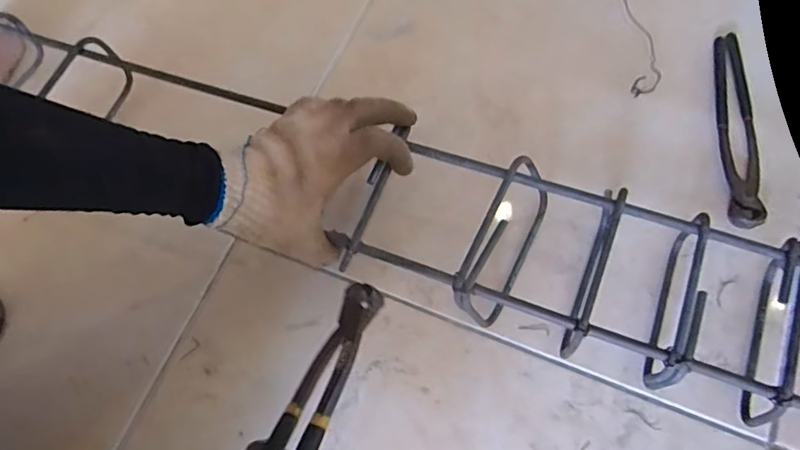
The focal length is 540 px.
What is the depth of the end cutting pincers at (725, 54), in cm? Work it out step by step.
Opposite edges: (722, 35), (749, 228)
True size ≈ 19.3 cm
Apparent size = √((749 − 722)² + (228 − 35)²) = 195 px
Distance = focal length × true size / apparent size = 540 × 19.3 / 195 = 53.4 cm
